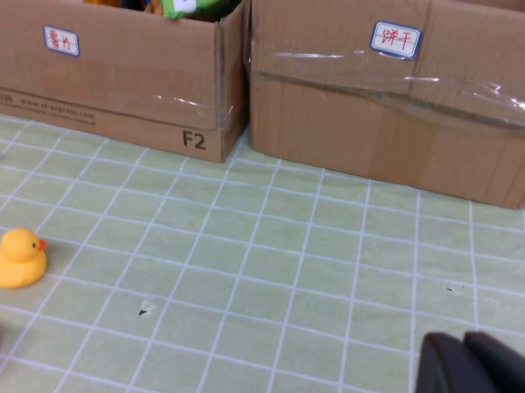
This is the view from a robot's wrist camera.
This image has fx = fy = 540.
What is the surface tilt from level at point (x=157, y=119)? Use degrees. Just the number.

83

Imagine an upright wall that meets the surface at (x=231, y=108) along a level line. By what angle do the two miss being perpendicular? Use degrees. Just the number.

88

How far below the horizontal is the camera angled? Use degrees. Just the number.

41

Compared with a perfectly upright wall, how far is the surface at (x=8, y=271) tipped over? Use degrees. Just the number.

43

